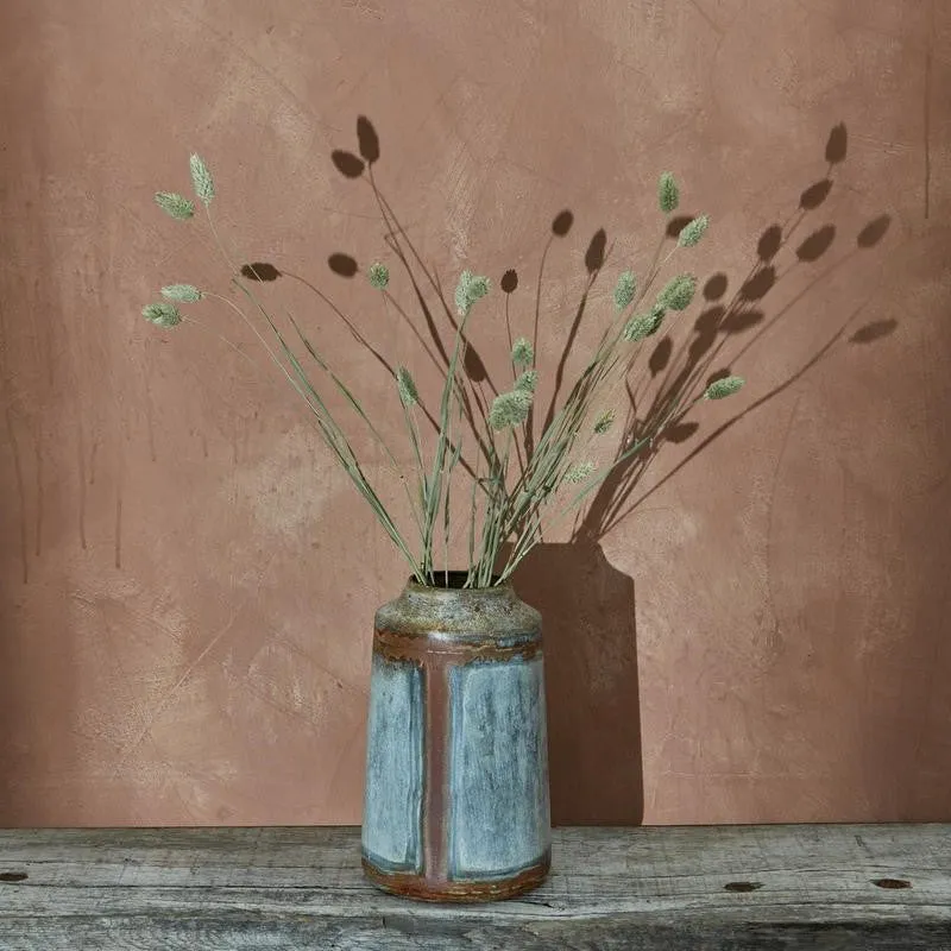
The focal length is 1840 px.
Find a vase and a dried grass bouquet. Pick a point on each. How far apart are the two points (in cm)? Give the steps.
Vase: pixel (457, 745), depth: about 127.2 cm
Dried grass bouquet: pixel (466, 416), depth: about 144.3 cm
Gap in the image plane: about 23.4 cm
Depth gap = 144.3 - 127.2 = 17.1 cm
Distance = sqrt(gap in the image plane^2 + depth gap^2) = sqrt(23.4^2 + 17.1^2) = 29.0 cm
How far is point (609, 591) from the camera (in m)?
1.457
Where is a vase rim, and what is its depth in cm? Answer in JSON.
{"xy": [457, 586], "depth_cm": 133.6}
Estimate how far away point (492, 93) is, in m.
1.431
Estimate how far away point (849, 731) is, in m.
1.467
